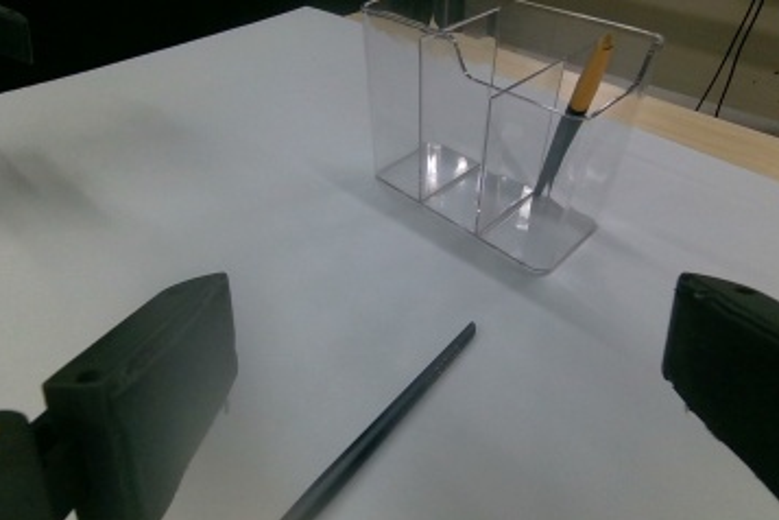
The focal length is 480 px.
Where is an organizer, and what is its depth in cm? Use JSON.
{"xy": [472, 81], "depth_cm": 20.1}
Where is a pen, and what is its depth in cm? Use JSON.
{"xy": [594, 71], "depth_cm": 15.3}
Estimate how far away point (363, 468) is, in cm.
16.9
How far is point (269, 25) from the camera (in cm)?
48.6
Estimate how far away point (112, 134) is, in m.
0.338
